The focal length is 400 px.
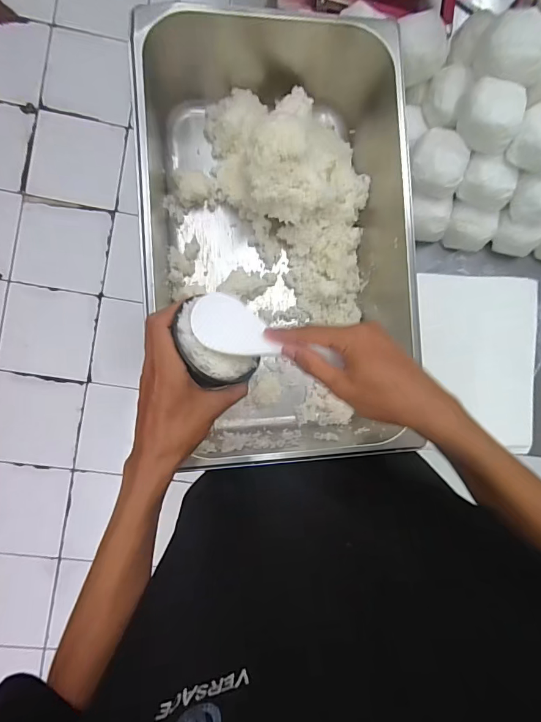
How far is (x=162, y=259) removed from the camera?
0.55 meters

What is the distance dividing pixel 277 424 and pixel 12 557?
125.1 centimetres

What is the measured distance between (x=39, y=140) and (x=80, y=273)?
0.48 metres

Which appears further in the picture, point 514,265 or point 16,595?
point 16,595

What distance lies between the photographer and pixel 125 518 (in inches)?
13.17

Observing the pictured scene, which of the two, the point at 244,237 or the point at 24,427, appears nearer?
the point at 244,237

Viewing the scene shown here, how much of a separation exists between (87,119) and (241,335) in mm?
1456

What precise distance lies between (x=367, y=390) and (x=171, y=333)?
175mm

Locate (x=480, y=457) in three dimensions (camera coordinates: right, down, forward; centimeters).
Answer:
(16.6, 7.6, 31.8)

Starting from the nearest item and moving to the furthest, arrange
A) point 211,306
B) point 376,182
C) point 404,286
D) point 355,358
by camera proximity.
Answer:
1. point 355,358
2. point 211,306
3. point 404,286
4. point 376,182

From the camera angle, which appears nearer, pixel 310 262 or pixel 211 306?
pixel 211 306

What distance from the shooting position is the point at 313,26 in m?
0.52

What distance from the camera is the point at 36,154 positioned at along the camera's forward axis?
4.543 ft

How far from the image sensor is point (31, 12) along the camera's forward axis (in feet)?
4.58

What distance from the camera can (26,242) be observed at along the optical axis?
1.36m

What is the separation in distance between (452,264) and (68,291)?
3.972 feet

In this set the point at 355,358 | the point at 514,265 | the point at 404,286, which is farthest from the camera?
the point at 514,265

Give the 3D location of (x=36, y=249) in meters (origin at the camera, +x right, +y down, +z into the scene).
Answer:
(-0.794, -0.378, 1.362)

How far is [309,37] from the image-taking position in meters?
0.54

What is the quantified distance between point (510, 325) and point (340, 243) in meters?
0.32

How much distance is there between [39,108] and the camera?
4.558ft

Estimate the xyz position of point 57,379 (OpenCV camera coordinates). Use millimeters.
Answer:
(-722, 64, 1351)

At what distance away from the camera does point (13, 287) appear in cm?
133.6
